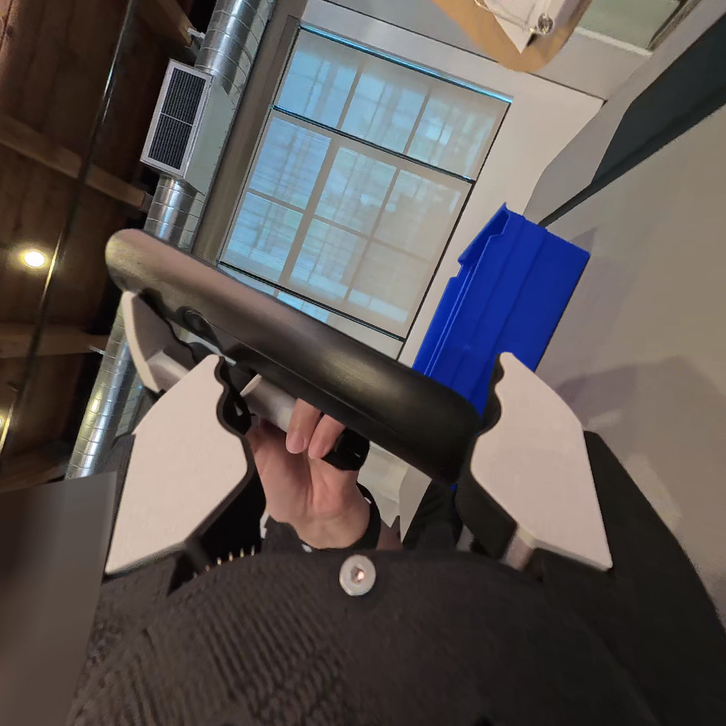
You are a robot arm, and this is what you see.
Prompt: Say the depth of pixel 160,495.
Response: 6.7cm, roughly.

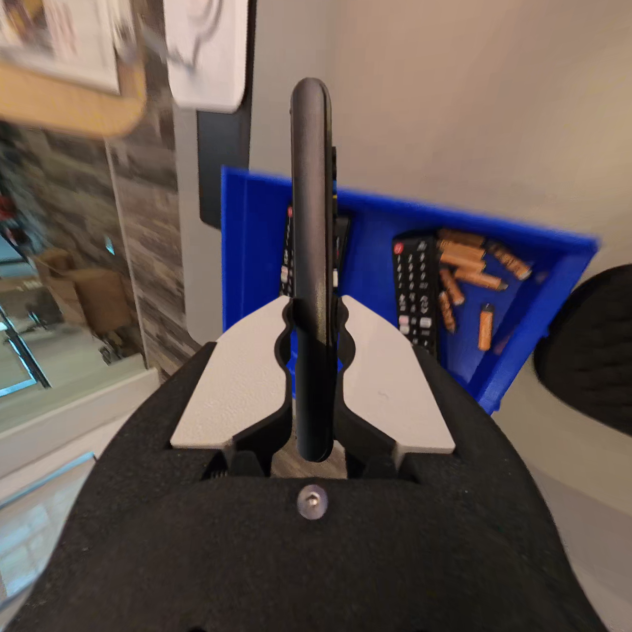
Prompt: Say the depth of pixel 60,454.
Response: 240.3cm, roughly.

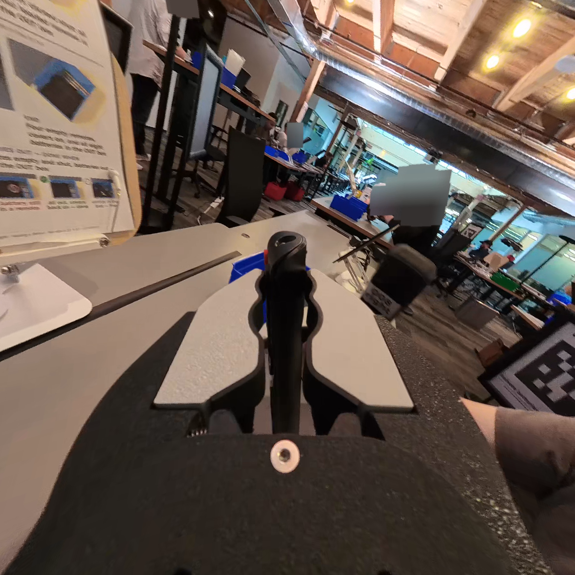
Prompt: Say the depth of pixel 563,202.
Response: 478.4cm, roughly.

